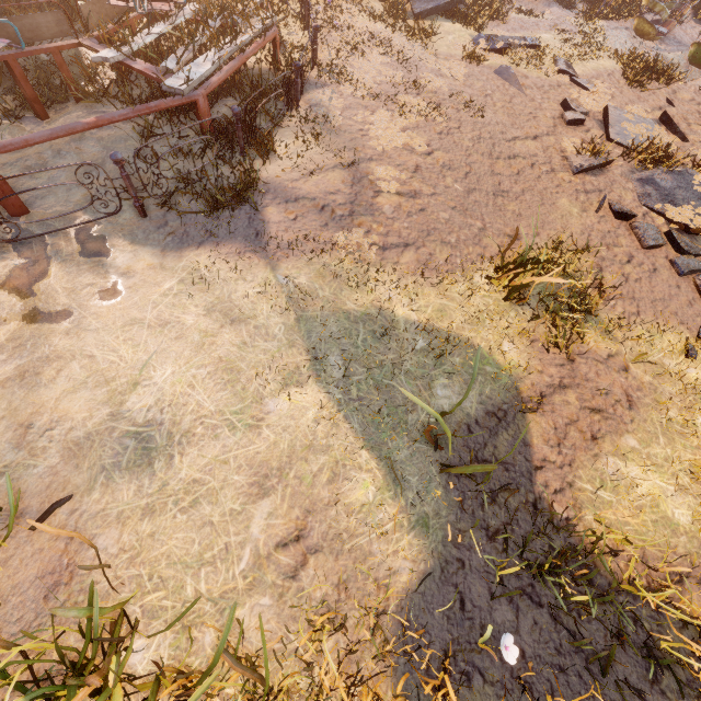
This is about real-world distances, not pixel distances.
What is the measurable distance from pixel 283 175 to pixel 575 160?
6.39 meters

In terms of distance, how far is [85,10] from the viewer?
6.07 meters

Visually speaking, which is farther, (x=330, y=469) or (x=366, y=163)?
(x=366, y=163)

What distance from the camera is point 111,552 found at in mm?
3064

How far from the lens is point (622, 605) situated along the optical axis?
3.05 meters

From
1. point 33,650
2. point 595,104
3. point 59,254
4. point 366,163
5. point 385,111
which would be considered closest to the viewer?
point 33,650

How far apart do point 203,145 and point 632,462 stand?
7.90 meters

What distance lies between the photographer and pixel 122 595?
292cm

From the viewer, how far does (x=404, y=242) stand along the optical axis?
5516 mm

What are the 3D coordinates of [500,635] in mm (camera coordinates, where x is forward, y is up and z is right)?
(3064, -2495, 1307)

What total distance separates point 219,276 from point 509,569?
463 cm

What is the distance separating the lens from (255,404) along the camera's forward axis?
153 inches

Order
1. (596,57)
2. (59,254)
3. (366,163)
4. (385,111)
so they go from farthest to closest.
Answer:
1. (596,57)
2. (385,111)
3. (366,163)
4. (59,254)

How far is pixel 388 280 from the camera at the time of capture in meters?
5.10

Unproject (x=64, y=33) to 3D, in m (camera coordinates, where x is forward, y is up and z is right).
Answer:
(5.99, 5.42, -4.89)

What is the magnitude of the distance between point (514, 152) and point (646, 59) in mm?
8010

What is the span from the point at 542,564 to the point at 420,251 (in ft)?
13.9

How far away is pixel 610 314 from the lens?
18.1ft

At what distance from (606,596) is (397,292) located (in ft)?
12.6

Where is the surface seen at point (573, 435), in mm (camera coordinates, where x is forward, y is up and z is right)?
(4117, -997, 2618)

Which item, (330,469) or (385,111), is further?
(385,111)

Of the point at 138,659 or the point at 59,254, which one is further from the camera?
the point at 59,254

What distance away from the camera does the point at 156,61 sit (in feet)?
23.1
